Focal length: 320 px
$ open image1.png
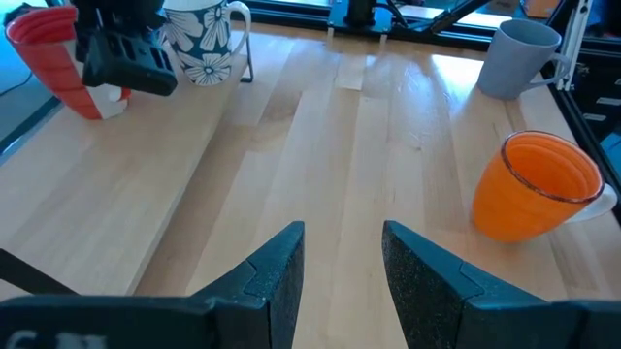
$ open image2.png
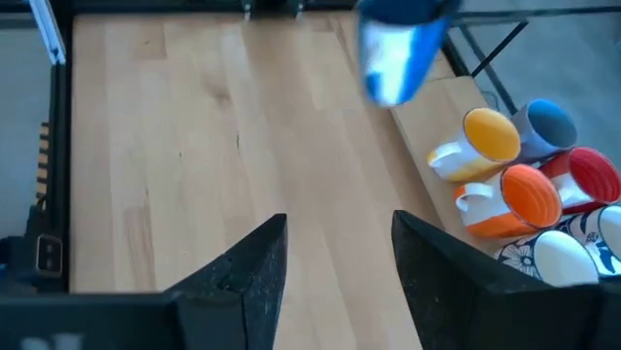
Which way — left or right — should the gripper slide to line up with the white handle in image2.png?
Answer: right
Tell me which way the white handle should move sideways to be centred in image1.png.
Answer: left
